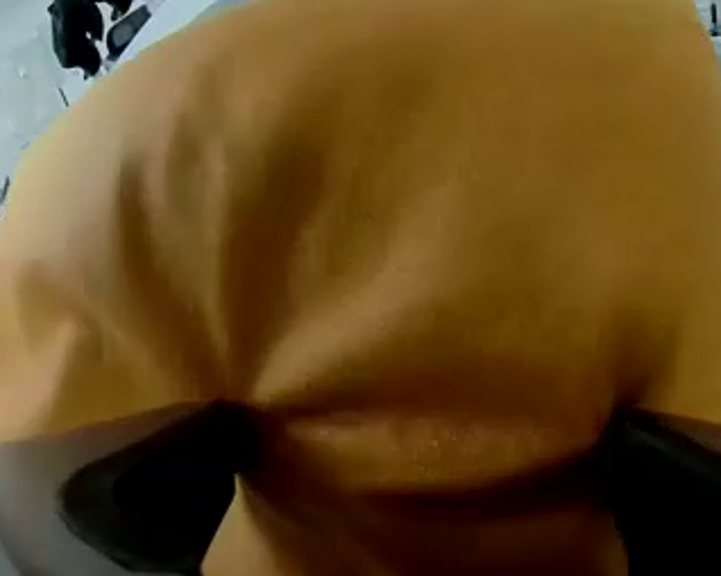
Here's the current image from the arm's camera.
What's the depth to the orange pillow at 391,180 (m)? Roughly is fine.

By my estimate, the orange pillow at 391,180 is 0.10 m from the camera.

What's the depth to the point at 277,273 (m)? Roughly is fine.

By my estimate, the point at 277,273 is 0.11 m from the camera.

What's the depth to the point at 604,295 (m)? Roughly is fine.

By my estimate, the point at 604,295 is 0.08 m from the camera.

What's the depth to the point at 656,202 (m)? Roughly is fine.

By my estimate, the point at 656,202 is 0.07 m from the camera.

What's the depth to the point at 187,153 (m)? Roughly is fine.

By my estimate, the point at 187,153 is 0.12 m from the camera.

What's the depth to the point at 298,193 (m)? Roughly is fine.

By my estimate, the point at 298,193 is 0.10 m from the camera.

